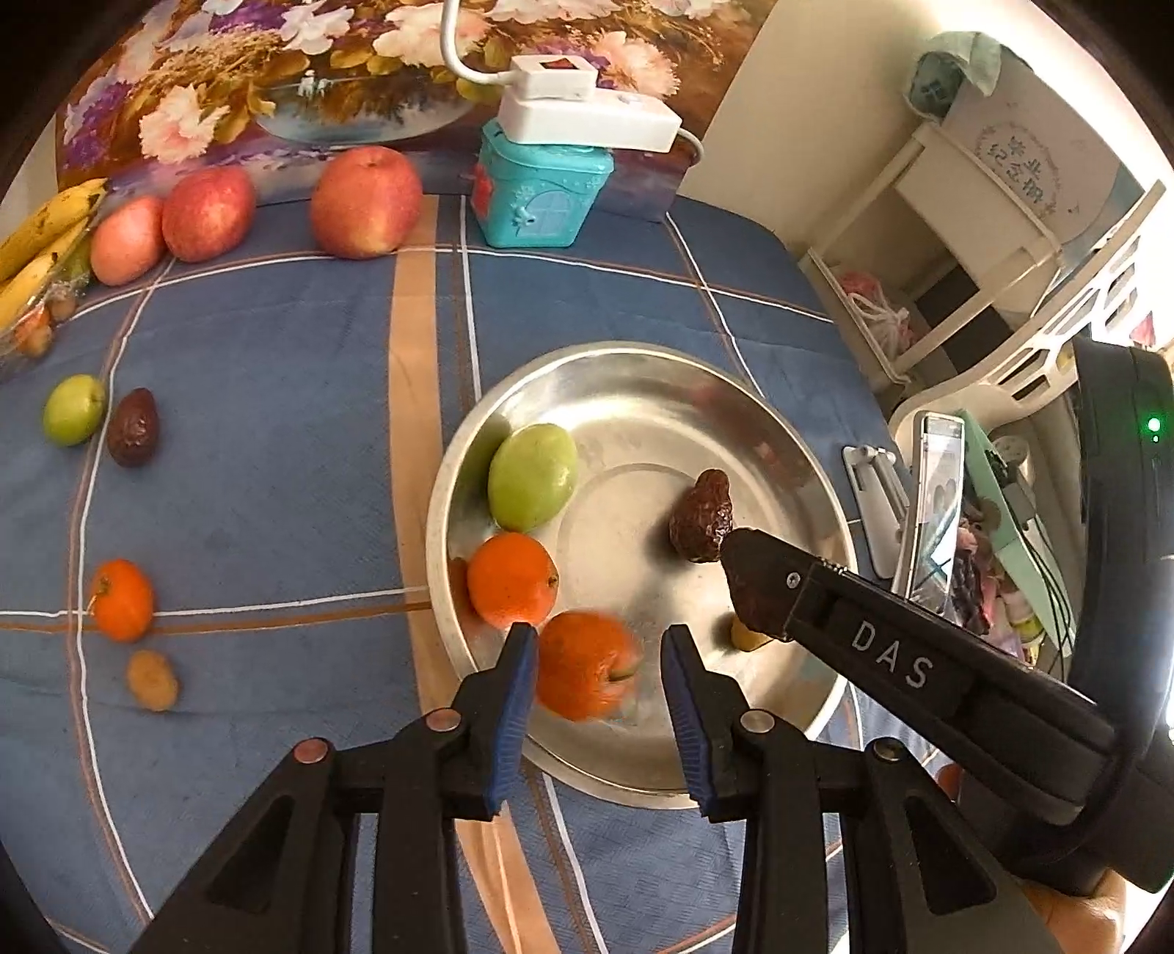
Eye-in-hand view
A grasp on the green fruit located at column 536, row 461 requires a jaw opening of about 37 millimetres.
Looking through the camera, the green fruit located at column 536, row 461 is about 184 millimetres away.
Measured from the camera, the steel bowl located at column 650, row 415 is 249 millimetres away.
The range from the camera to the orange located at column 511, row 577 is 164 millimetres.
